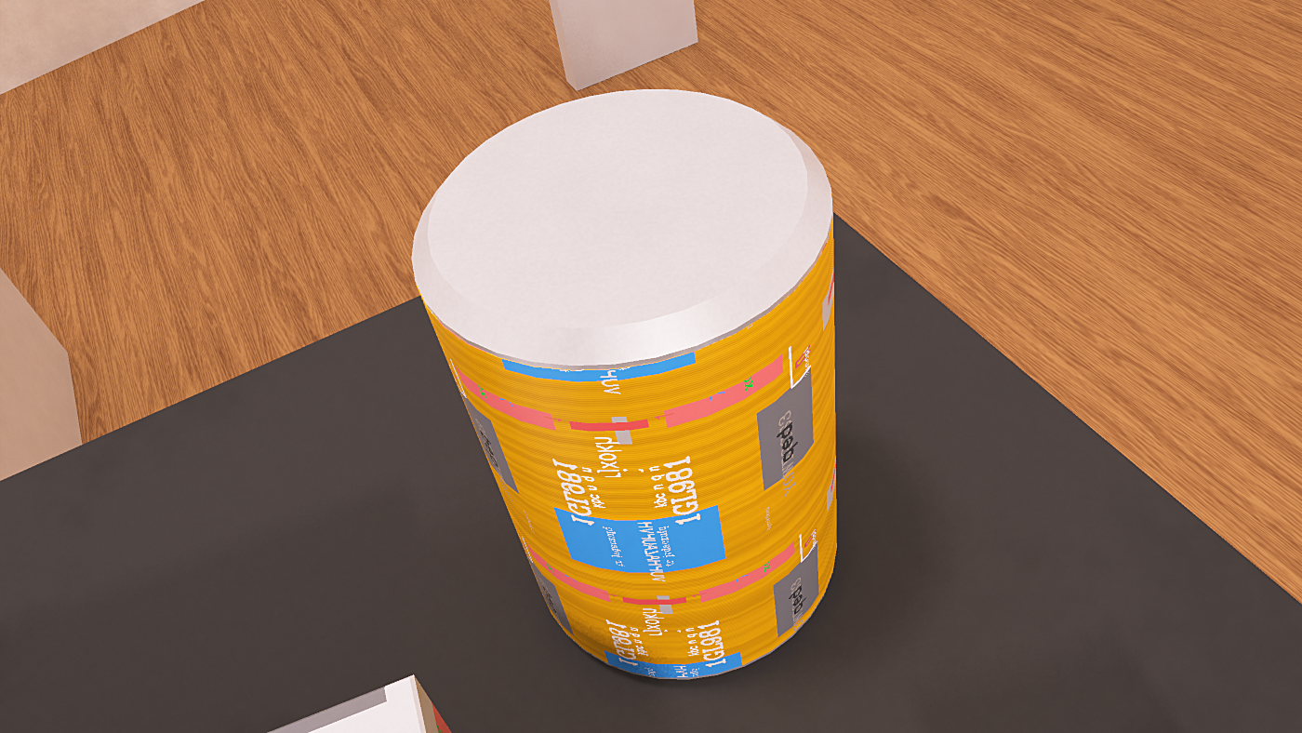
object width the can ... 7 cm
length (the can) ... 12 cm
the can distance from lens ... 15 cm
